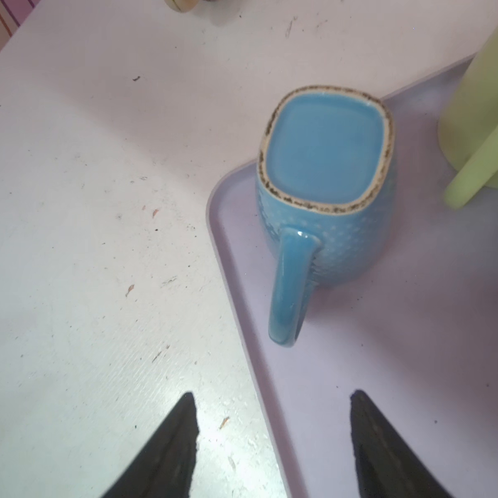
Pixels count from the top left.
- TCP to the lilac tray @ (446, 388) along tool axis (cm): 5.3
- TCP to the blue mug @ (325, 172) along tool axis (cm): 4.5
- fingertip-to-blue mug @ (325, 172) lateral offset (cm; use signs: + is left): -2.3
- the lilac tray @ (446, 388) sideways correction (cm; count left as positive): -11.1
- required vertical TCP shift to the blue mug @ (325, 172), wrist frame (cm; use signs: + is down): -6.4
